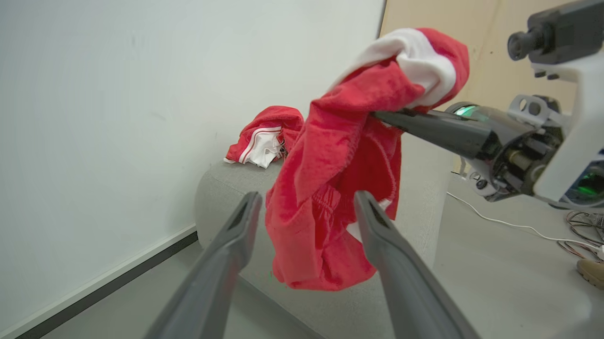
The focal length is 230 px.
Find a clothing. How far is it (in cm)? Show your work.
Location: (267, 137)
Edges: (249, 161), (290, 107)
Size in the image = sqrt((290 - 249)**2 + (161 - 107)**2) = 68 px
True size ~ 16.0 cm
Distance = focal length * true size / size in the image = 230 * 16.0 / 68 = 54.1 cm
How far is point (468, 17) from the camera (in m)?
1.166
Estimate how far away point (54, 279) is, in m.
0.486
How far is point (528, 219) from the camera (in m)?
1.127
